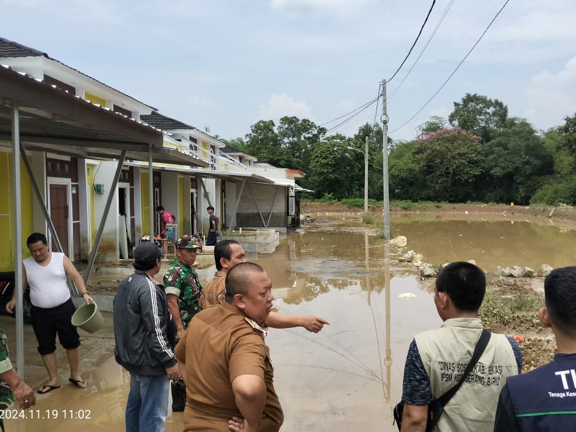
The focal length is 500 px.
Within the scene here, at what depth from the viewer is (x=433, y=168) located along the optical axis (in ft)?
159

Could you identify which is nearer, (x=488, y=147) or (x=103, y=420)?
(x=103, y=420)

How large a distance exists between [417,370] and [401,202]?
44.2 metres

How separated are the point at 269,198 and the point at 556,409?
919 inches

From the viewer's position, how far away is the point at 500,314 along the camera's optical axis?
305 inches

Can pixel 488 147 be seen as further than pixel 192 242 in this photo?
Yes

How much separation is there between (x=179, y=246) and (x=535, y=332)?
5.59m

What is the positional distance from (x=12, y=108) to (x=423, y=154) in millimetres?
47131

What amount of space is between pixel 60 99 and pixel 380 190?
45.6 m

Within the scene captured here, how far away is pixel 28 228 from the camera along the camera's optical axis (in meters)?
8.83

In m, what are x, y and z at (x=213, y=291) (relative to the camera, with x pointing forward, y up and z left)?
(3.53, -0.52, 0.52)

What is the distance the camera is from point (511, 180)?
152ft

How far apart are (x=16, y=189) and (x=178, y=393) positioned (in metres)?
2.15

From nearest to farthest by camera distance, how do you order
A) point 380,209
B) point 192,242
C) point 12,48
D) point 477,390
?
point 477,390 < point 192,242 < point 12,48 < point 380,209

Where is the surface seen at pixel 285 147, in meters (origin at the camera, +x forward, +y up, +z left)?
(55.55, 7.56, 0.27)

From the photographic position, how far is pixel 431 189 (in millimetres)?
48204

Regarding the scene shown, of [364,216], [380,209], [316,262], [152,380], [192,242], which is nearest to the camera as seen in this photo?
[152,380]

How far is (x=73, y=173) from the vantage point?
10.7m

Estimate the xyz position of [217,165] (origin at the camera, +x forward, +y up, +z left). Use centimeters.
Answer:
(2334, 234, 323)

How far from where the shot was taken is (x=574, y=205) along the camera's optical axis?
37.6 metres

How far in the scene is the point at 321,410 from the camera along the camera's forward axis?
15.2 feet

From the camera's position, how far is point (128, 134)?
19.3 ft

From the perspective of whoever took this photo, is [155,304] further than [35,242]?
No
